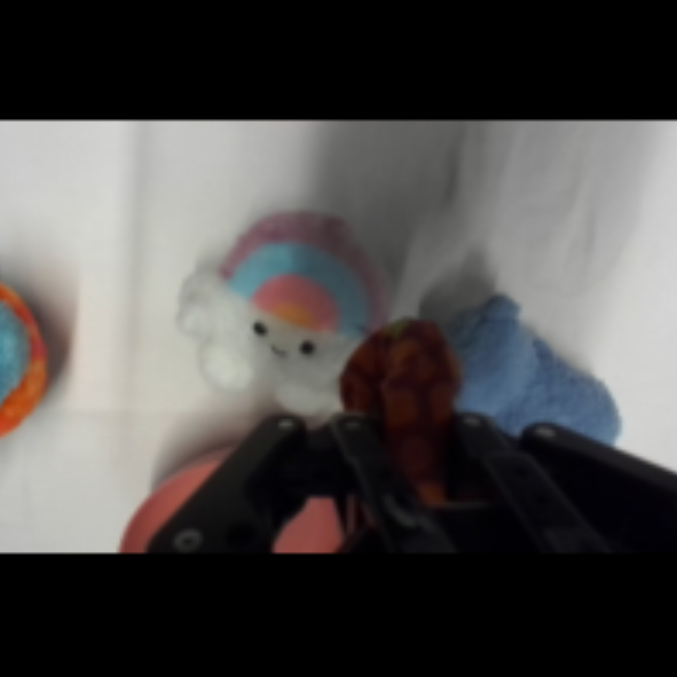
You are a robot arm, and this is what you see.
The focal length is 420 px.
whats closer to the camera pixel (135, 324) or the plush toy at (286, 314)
the plush toy at (286, 314)
